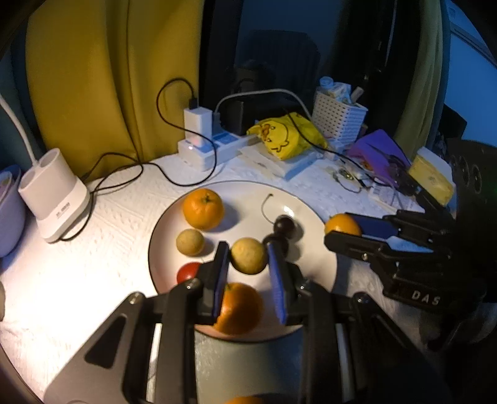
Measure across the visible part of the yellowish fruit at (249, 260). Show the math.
Real size ≈ 2.3 cm
Opposite edges: (249, 237), (249, 274)
Size in pixels = 274 - 237 = 37 px
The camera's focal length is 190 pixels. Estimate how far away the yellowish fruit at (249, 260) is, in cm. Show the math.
Distance from the camera = focal length * real size / size in pixels = 190 * 2.3 / 37 = 11.8 cm
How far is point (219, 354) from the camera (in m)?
0.113
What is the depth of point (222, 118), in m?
0.315
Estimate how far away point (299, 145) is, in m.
0.282
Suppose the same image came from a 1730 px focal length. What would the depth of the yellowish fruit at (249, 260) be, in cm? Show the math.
Distance from the camera = focal length * real size / size in pixels = 1730 * 2.3 / 37 = 107.5 cm
